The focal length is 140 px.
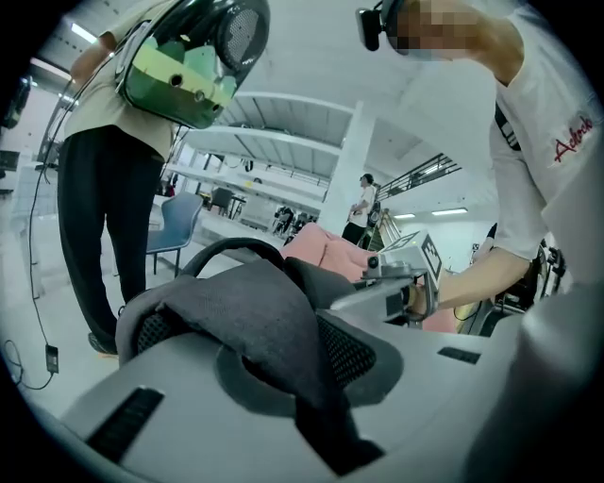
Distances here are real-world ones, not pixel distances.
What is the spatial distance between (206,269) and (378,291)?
1.456 metres

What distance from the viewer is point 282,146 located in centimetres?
109.1

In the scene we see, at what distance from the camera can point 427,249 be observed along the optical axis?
143 mm

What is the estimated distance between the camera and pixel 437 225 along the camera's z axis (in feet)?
11.805

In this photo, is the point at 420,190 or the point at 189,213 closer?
the point at 189,213

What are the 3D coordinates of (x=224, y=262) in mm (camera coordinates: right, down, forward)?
(-879, 246, 1423)

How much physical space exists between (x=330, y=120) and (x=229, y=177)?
1.036 metres

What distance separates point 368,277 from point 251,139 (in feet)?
4.601

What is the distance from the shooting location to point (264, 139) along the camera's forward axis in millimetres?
1012

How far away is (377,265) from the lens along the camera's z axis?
0.182 m

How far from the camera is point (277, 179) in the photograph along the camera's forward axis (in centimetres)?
637.3

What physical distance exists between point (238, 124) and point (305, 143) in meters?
0.910

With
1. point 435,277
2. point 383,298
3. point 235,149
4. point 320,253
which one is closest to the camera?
point 383,298

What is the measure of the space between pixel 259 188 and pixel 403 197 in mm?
5229

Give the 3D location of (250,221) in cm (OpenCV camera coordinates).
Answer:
(-75.9, -26.5, 191.0)

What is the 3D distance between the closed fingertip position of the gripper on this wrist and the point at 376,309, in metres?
0.053

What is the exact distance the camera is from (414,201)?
4.165 metres

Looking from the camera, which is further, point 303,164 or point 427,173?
point 427,173

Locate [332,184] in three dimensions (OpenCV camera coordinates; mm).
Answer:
(191, -386, 938)

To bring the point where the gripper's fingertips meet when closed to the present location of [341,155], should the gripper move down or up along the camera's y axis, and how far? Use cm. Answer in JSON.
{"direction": "up", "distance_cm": 66.6}

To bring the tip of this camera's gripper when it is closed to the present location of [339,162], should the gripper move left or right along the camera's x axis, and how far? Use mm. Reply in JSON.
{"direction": "right", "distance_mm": 235}

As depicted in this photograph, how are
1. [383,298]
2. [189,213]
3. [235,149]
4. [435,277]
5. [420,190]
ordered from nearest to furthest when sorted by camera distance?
[383,298] < [435,277] < [189,213] < [235,149] < [420,190]

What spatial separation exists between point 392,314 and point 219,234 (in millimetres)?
1158

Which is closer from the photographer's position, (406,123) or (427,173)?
(406,123)

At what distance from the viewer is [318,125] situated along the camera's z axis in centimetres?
122.1

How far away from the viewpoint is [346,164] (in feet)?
4.543

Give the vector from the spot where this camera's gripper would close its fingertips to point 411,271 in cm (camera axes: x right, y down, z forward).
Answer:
(11.3, -1.8, 2.8)
